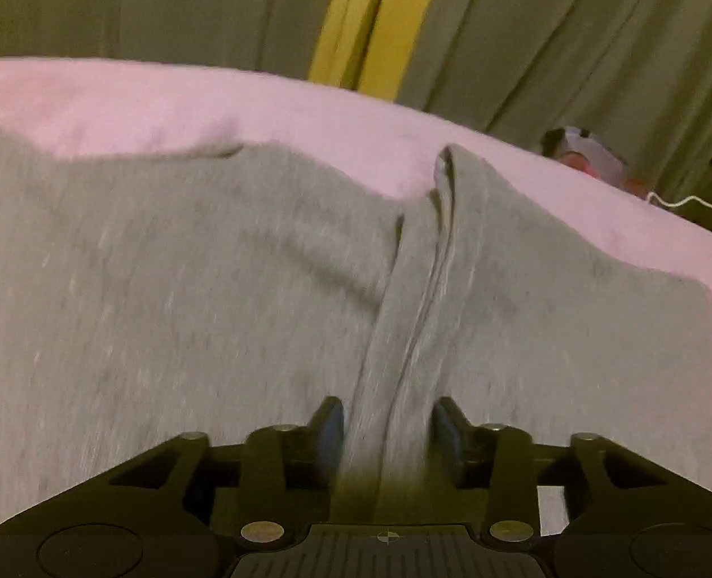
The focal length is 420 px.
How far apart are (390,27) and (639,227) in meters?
0.800

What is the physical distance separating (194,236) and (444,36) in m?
0.932

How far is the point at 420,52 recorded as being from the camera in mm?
902

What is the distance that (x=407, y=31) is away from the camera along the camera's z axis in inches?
35.16

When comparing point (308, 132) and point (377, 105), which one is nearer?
point (308, 132)

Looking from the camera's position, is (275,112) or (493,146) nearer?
(275,112)

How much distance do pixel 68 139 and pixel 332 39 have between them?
0.835m

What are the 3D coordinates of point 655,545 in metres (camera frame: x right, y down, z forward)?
(0.046, 0.040, 0.045)

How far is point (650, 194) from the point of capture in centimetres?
98.0

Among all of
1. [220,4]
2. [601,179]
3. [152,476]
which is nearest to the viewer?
[152,476]

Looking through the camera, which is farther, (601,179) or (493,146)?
(601,179)

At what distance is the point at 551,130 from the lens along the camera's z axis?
1070 millimetres

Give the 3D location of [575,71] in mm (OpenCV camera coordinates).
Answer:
(587, -611, 940)

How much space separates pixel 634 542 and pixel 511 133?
123.1 centimetres

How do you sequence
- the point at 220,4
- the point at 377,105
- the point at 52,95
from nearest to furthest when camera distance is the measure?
1. the point at 52,95
2. the point at 377,105
3. the point at 220,4

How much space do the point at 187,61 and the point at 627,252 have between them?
1079mm

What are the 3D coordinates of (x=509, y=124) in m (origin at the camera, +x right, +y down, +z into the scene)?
(0.427, -0.473, 1.087)

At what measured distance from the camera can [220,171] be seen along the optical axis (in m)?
0.228

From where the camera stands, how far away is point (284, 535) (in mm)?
60

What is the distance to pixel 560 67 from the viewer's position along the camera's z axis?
0.940 m

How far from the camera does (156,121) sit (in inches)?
10.91

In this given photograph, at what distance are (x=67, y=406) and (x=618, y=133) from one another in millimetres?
1392

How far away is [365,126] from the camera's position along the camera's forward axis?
36.1cm
